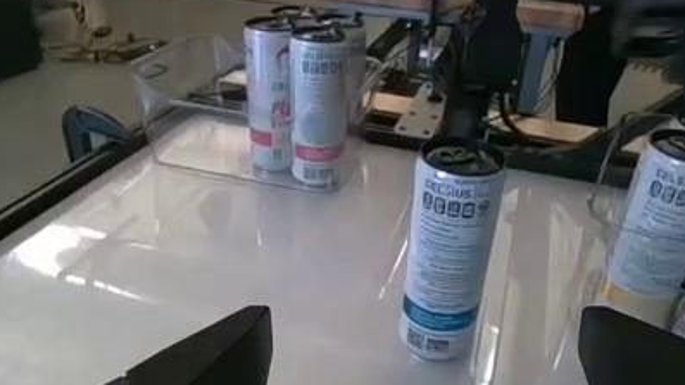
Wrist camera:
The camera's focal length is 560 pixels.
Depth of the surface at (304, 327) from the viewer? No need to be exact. It's about 0.43m away.
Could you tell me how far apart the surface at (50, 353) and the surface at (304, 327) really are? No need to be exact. Somewhere around 0.18m.
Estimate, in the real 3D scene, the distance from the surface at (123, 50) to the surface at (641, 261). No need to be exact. It's about 3.77m.
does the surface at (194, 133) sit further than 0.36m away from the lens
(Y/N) Y
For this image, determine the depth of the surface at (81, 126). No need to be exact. 0.70m from the camera.
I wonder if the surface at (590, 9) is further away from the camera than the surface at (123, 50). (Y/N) N
